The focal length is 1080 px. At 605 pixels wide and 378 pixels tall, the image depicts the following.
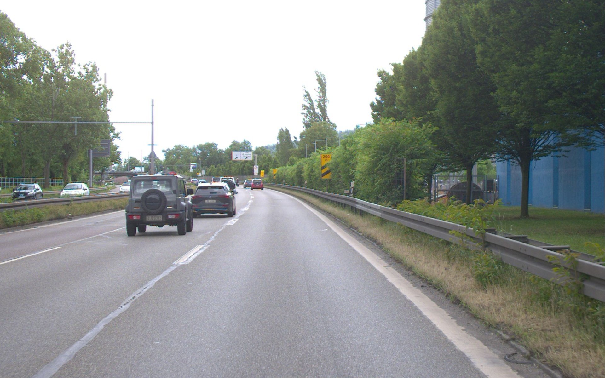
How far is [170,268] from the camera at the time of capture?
1827 cm

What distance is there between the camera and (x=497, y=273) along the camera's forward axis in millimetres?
12421

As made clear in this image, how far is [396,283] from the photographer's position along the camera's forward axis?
15.3 metres

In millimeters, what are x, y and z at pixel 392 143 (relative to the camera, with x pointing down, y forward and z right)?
(-1249, 32300, 2758)

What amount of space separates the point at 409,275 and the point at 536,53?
673 inches

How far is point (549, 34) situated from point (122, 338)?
72.0 ft

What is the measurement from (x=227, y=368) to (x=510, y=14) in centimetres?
2492

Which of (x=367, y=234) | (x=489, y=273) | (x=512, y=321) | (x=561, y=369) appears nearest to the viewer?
(x=561, y=369)

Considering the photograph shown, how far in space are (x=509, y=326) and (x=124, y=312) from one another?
4.51 metres

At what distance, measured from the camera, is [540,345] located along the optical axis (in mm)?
9003

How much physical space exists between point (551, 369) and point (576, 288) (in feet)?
4.60

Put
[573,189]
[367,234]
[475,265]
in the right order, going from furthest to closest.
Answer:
[573,189] → [367,234] → [475,265]

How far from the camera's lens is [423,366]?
8.79m

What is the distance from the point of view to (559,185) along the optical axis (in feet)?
205

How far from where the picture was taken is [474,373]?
27.8ft

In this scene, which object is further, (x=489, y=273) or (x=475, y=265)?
(x=475, y=265)

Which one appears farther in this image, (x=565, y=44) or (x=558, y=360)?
(x=565, y=44)

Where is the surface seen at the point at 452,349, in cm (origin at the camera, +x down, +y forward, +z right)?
(145, 958, 134)

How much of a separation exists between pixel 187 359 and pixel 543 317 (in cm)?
359

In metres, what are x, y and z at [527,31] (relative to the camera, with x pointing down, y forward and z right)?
(-4.24, 30.02, 6.31)

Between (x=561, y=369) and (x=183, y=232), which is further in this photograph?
(x=183, y=232)

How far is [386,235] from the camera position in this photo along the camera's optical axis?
24.3m

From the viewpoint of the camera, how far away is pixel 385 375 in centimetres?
834
